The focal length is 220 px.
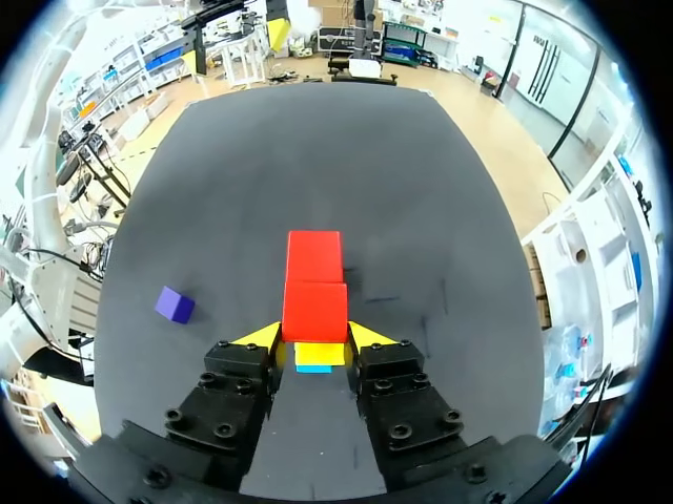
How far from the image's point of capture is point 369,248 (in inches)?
9.86

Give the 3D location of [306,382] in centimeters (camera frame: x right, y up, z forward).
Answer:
(-1.5, -13.4, 18.5)

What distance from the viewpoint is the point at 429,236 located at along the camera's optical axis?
257 mm

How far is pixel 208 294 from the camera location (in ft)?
0.738

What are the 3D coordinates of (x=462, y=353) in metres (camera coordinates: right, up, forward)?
(0.157, -0.122, 0.191)

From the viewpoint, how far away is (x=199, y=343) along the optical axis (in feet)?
0.652

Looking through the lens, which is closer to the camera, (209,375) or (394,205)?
(209,375)

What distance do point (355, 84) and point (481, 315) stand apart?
0.572 m

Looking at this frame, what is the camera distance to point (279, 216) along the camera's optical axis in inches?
10.64

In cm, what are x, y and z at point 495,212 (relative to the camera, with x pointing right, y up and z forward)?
(28.1, 5.2, 27.7)

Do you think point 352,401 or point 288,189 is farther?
point 288,189

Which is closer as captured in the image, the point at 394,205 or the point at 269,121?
the point at 394,205

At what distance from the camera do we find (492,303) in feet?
0.701

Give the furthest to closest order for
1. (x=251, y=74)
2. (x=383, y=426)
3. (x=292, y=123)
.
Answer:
1. (x=251, y=74)
2. (x=292, y=123)
3. (x=383, y=426)

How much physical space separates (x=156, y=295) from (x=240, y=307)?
12.5 cm

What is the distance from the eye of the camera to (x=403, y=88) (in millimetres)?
465

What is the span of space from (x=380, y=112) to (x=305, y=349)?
44.8 cm

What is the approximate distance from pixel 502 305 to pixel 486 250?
0.262ft

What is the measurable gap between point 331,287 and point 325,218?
0.174m

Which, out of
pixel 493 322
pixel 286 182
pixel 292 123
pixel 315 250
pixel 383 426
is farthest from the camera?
pixel 292 123

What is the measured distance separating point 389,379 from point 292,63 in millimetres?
3699

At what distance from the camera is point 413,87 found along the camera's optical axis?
6.970 feet

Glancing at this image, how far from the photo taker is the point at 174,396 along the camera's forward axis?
0.166 meters
